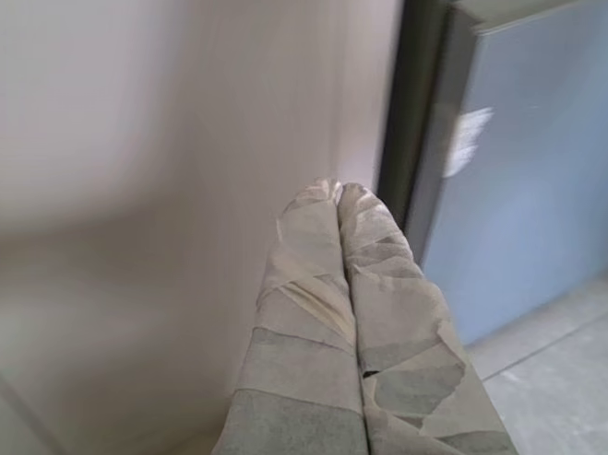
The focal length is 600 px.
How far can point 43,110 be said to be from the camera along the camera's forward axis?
0.522m

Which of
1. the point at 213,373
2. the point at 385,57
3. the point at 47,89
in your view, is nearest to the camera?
the point at 47,89

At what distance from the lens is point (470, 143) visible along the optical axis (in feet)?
2.328

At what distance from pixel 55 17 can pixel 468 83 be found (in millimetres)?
407

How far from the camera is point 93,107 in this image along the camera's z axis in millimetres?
543

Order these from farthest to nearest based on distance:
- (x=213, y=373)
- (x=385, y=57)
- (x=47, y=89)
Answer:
(x=213, y=373)
(x=385, y=57)
(x=47, y=89)

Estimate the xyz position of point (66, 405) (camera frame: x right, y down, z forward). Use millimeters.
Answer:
(-359, 269, 892)

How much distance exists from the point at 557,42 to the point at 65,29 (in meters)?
0.493

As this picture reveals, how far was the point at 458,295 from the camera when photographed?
1.014 metres

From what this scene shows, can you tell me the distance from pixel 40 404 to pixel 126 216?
1.255 ft

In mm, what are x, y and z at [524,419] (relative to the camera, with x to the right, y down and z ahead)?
(434, 380, 1195)

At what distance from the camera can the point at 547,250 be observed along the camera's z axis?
1.058 m

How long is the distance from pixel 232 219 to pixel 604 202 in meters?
0.658

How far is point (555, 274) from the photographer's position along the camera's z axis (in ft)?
3.860

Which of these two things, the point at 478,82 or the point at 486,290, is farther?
the point at 486,290

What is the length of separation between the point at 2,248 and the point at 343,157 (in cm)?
40.3

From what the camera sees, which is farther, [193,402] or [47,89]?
[193,402]

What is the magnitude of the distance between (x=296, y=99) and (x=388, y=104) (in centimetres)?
16.4

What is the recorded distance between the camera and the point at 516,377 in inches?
49.21

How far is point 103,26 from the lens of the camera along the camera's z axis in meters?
0.490

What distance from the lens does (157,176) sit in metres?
0.640

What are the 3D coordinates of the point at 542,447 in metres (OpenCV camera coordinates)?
(0.457, 0.424, 1.164)

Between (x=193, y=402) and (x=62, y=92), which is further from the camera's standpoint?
(x=193, y=402)
